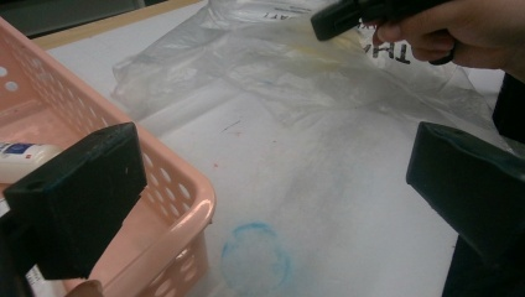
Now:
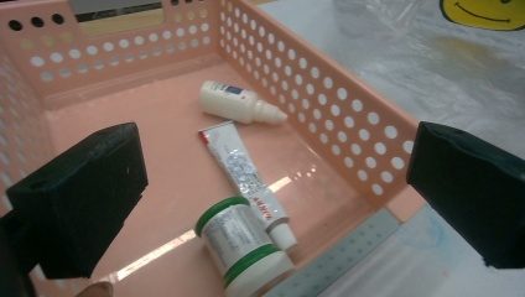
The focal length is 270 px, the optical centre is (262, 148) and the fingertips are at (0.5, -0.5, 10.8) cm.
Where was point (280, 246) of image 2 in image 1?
out of view
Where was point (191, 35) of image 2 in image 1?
out of view
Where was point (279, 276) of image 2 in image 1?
out of view
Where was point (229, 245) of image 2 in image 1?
out of view
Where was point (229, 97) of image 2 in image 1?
[9, 159]
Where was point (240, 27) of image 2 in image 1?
[41, 78]
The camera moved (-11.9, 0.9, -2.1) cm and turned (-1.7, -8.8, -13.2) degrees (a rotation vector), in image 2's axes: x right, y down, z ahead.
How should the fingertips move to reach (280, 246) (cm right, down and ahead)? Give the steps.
Match in image 1: out of view, so can't triangulate
Depth by eye ≈ 17.8 cm
Right of the camera = (x - centre x) × depth / focal length = (280 - 262) × 17.8 / 270 = 1.2 cm
Down from the camera = (y - centre y) × depth / focal length = (246 - 148) × 17.8 / 270 = 6.5 cm
Offset = (right, down, depth) - fingertips = (1.2, 6.5, 17.8) - (0.5, -0.5, 10.8) = (0.7, 7.0, 7.0) cm
Would the fingertips close on that exact spot? no
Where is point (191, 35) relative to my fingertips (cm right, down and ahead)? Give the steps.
Match in image 1: out of view, so can't triangulate
Depth by eye ≈ 30.4 cm
Right of the camera ≈ -8.1 cm
Down from the camera ≈ -12.9 cm
Offset = (right, down, depth) - fingertips = (-8.1, -12.9, 30.4) - (0.5, -0.5, 10.8) = (-8.6, -12.4, 19.6) cm
Would the fingertips close on that exact spot? no
